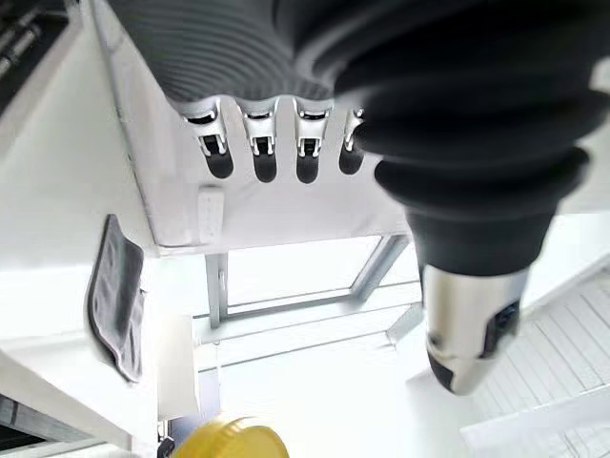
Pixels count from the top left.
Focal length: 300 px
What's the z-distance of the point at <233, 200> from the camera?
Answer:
86.4 centimetres
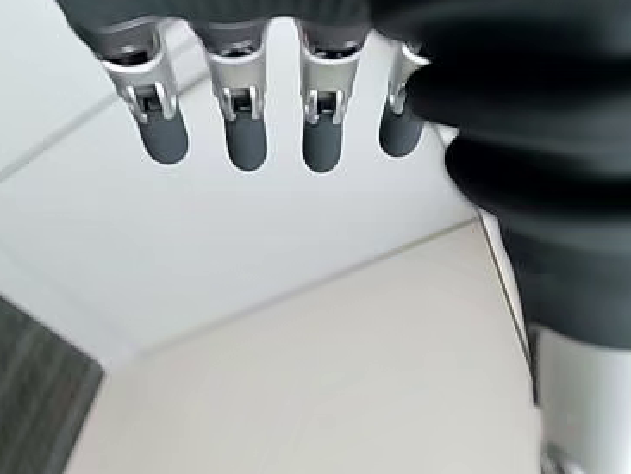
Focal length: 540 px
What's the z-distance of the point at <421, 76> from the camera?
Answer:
6.5 centimetres
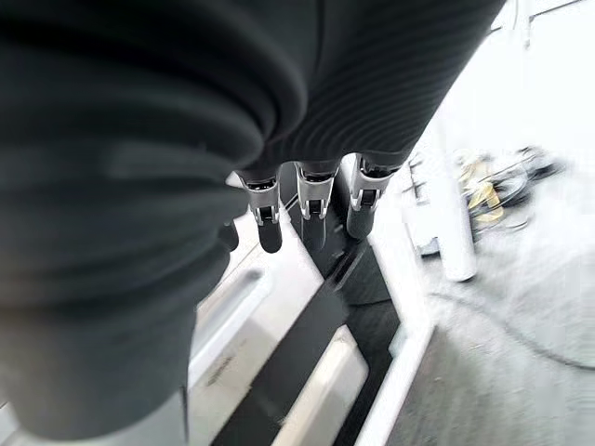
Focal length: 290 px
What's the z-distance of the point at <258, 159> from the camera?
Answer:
9.4 centimetres
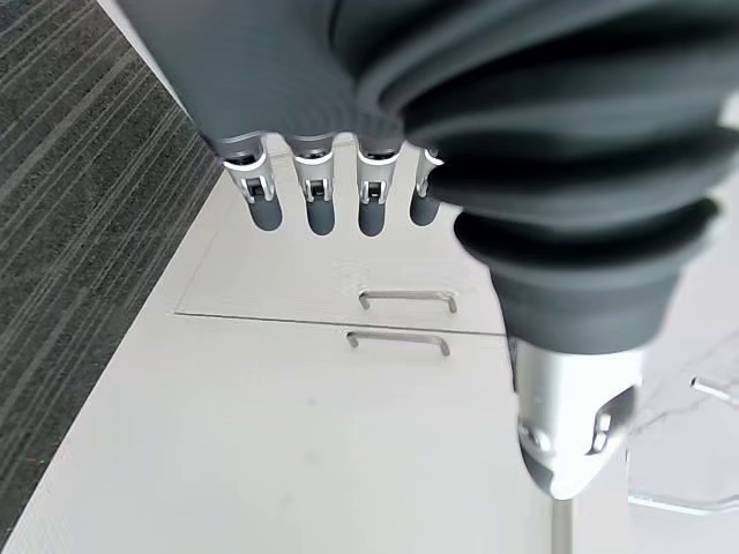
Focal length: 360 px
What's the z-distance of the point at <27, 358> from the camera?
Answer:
52.5 centimetres
